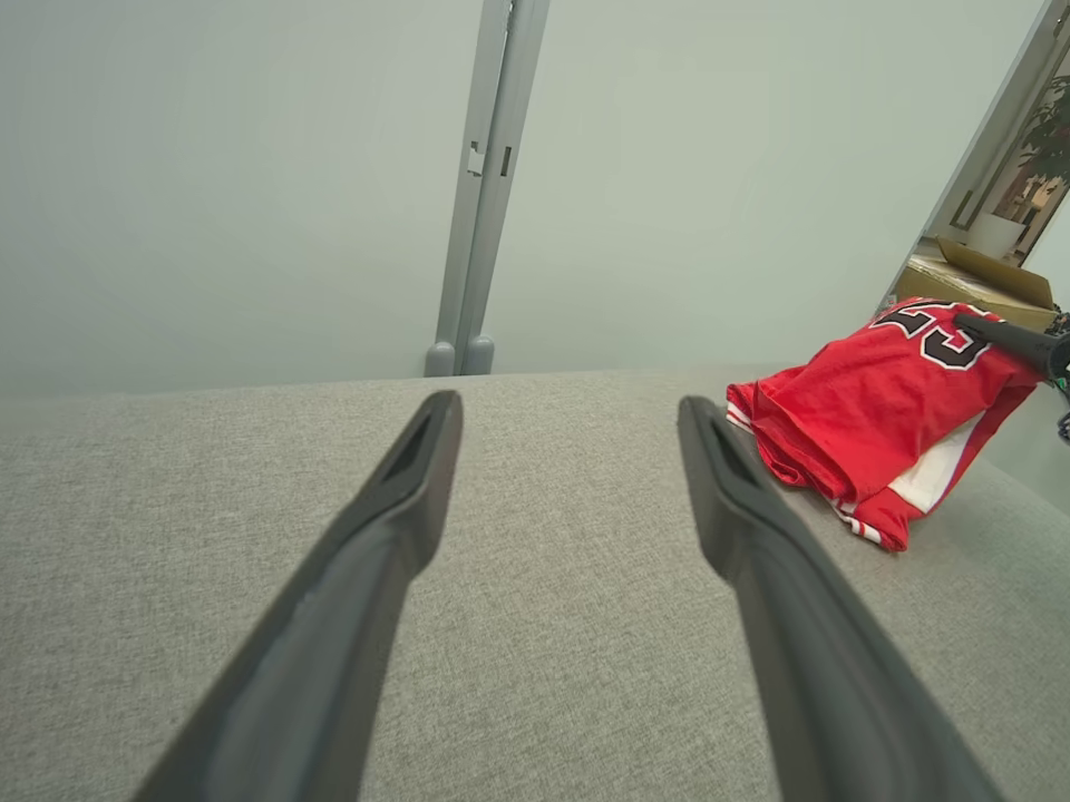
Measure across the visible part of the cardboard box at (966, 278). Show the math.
True size ≈ 30.6 cm
Opposite edges: (906, 264), (1051, 298)
Size in pixels = √((1051 - 906)² + (298 - 264)²) = 149 px
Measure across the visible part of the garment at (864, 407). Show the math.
True size ≈ 18.0 cm
Opposite edges: (801, 486), (948, 303)
Size in pixels = √((948 - 801)² + (486 - 303)²) = 235 px
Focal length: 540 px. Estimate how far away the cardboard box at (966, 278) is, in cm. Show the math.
Depth = focal length · true size / size in pixels = 540 · 30.6 / 149 = 110.9 cm
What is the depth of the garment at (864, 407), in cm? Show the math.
Depth = focal length · true size / size in pixels = 540 · 18.0 / 235 = 41.4 cm
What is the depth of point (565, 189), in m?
0.681
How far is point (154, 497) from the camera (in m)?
0.249
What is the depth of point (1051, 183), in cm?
296.8
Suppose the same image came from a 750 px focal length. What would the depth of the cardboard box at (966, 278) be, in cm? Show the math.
Depth = focal length · true size / size in pixels = 750 · 30.6 / 149 = 154.0 cm
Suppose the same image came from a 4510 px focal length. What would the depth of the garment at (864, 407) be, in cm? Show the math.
Depth = focal length · true size / size in pixels = 4510 · 18.0 / 235 = 345.4 cm
